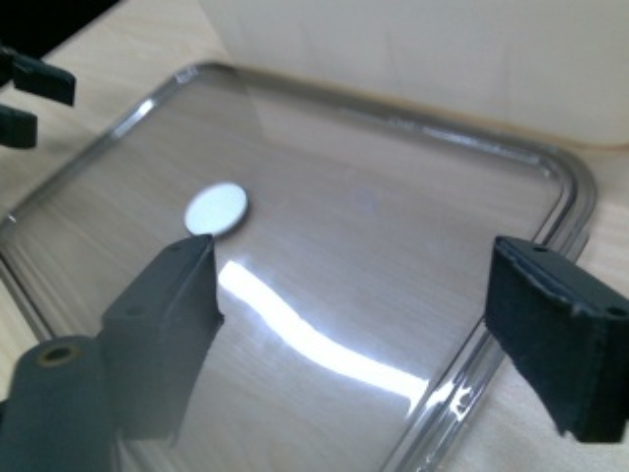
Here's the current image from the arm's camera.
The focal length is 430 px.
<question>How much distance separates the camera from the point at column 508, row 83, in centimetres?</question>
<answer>It's roughly 17.7 centimetres from the lens.</answer>
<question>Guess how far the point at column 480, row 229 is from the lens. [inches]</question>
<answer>Maybe 6.9 inches.</answer>
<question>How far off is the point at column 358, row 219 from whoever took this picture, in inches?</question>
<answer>I'd estimate 7.8 inches.</answer>
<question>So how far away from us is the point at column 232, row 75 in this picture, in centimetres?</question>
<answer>Approximately 31.9 centimetres.</answer>
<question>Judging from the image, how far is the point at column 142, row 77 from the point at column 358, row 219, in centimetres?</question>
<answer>Estimated: 27.5 centimetres.</answer>
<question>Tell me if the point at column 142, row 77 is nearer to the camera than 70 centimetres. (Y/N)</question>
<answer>Y</answer>
